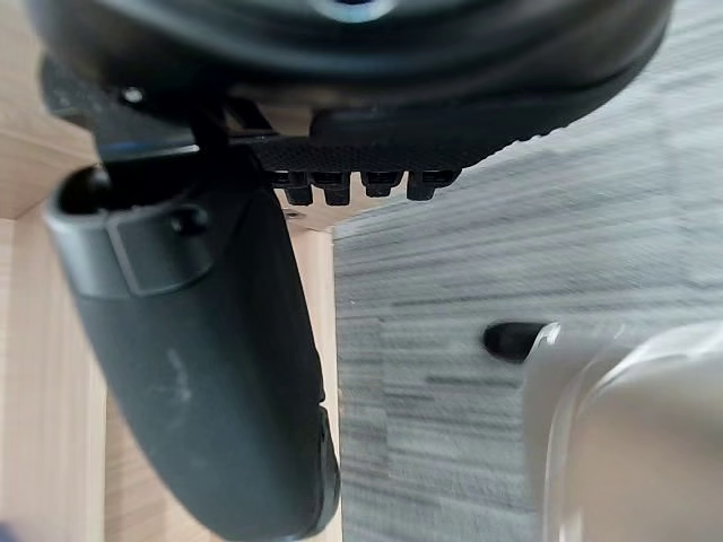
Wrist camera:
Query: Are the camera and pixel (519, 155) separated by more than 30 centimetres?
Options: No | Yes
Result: Yes
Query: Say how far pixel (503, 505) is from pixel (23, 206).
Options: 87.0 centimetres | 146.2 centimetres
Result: 87.0 centimetres
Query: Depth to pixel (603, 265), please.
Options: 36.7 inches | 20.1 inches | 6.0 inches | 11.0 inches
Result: 20.1 inches
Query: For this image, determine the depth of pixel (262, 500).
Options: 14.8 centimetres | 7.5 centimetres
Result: 7.5 centimetres
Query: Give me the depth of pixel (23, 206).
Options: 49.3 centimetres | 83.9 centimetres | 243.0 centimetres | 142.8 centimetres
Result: 49.3 centimetres
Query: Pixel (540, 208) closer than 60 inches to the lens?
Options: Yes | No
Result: Yes
